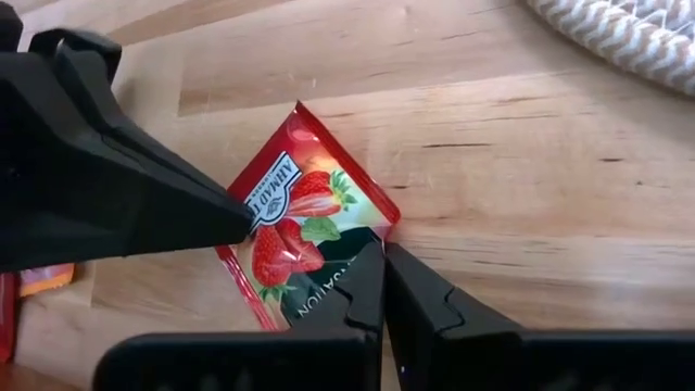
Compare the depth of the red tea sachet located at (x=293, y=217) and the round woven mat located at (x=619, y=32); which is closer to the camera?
The round woven mat.
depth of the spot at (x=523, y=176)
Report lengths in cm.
Approximately 9.9 cm.
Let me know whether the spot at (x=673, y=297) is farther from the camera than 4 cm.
Yes.
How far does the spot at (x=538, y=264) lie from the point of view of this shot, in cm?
Approximately 9.5 cm.
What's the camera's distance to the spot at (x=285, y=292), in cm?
Approximately 12.5 cm.
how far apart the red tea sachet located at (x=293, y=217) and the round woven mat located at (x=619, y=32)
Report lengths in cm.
Approximately 10.8 cm.
